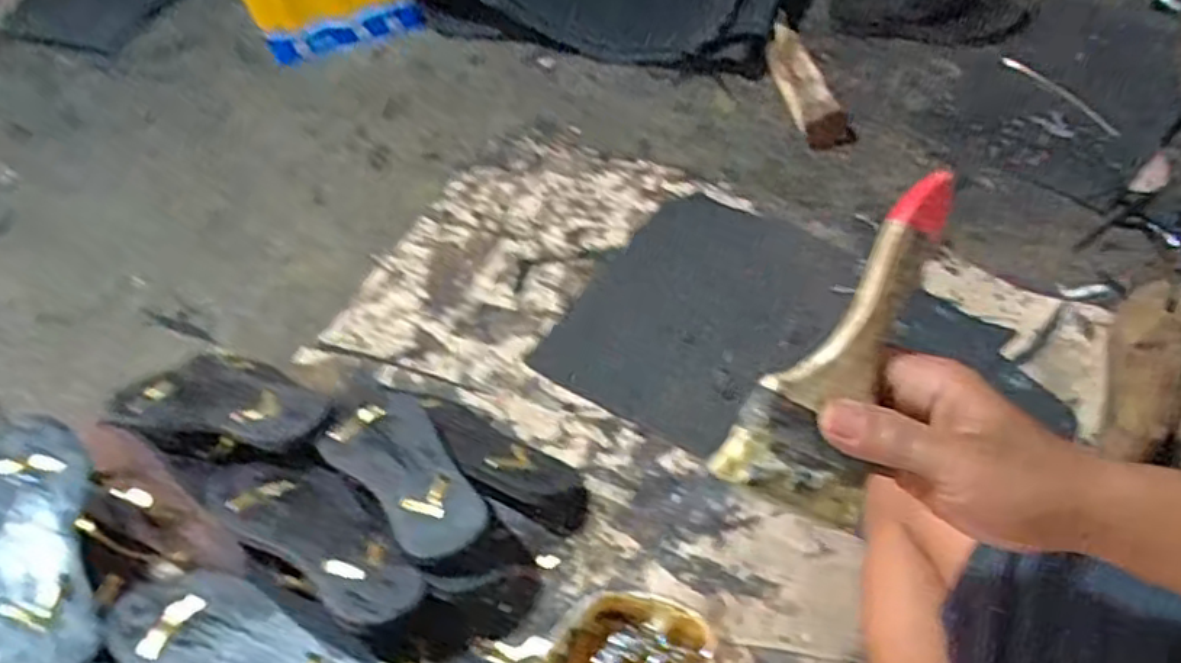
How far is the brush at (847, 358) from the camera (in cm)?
37.5
